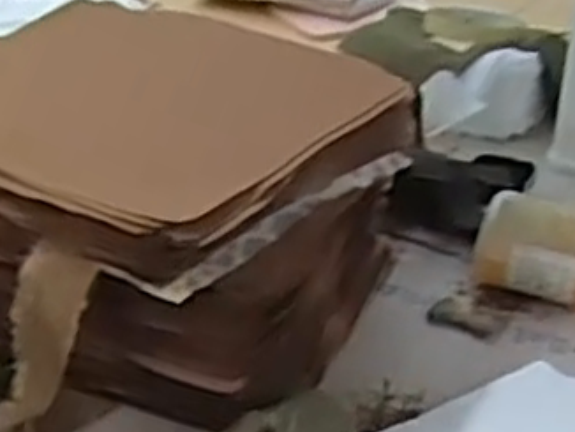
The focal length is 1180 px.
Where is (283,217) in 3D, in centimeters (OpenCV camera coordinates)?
(-0.3, 0.1, 65.5)

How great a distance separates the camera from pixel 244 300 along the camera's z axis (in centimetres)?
60.7

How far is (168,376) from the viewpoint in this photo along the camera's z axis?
65.0 centimetres

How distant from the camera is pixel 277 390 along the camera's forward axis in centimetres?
66.0

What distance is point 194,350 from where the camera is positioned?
24.63 inches

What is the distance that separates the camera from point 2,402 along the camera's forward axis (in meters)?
0.61

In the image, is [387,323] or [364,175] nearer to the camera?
[364,175]

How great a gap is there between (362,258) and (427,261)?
0.05 metres

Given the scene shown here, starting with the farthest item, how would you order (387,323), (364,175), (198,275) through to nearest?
1. (387,323)
2. (364,175)
3. (198,275)

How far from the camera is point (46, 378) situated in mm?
627

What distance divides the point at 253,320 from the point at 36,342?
0.12 meters

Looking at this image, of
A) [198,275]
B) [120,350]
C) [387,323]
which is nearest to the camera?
[198,275]

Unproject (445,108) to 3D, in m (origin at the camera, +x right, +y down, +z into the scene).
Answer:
(0.136, -0.093, 1.030)

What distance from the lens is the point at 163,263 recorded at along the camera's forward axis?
0.57 meters

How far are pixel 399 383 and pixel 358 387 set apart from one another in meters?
0.03

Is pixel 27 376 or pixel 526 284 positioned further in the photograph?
pixel 526 284

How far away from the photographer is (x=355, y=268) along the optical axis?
86.0 centimetres

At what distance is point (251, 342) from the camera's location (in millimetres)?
627

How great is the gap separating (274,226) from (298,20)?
765 millimetres

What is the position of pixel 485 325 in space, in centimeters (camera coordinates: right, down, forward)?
(13.4, 7.4, 80.2)

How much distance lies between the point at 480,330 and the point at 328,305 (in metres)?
0.12

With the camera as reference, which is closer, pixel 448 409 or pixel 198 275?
pixel 198 275

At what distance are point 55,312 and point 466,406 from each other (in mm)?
255
